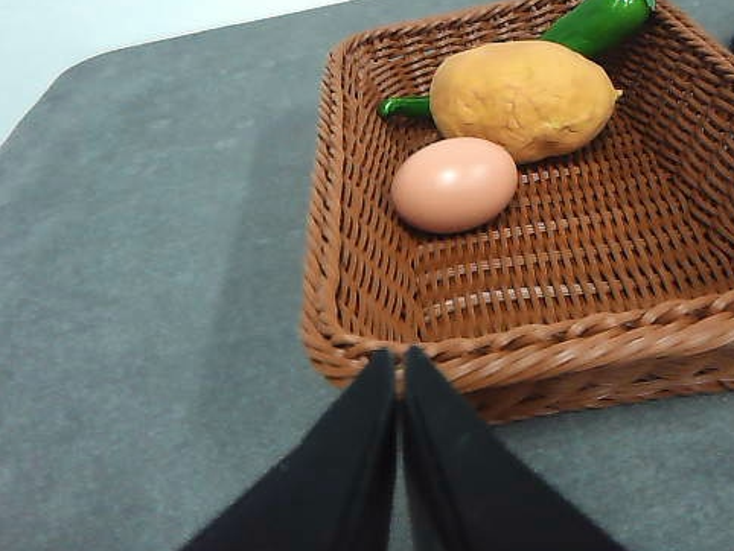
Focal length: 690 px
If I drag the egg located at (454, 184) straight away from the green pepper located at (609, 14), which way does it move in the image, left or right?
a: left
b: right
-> a
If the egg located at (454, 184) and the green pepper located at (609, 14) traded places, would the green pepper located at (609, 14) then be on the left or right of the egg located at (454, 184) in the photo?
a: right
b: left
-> b
